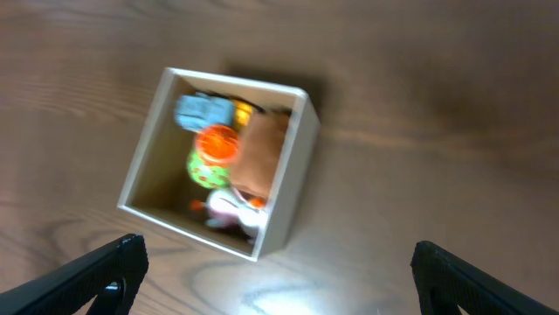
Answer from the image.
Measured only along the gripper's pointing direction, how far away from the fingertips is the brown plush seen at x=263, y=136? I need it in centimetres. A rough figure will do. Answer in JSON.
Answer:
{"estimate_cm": 23}
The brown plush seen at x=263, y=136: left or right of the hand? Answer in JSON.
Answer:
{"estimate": "left"}
